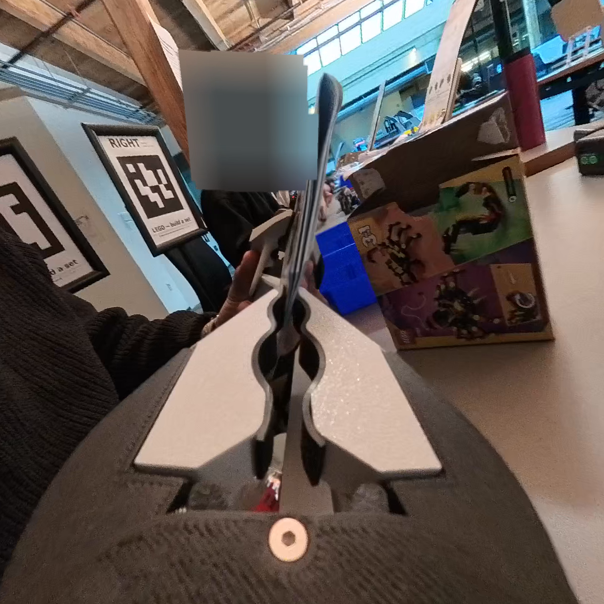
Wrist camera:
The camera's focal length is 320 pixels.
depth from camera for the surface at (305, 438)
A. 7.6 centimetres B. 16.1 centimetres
A
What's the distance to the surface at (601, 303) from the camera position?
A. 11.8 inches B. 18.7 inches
A
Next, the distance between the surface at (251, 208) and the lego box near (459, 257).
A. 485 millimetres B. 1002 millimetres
B
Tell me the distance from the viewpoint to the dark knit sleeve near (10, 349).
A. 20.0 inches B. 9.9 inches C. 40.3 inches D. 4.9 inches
B
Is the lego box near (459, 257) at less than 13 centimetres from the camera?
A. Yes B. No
B
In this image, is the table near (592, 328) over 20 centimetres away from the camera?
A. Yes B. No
A
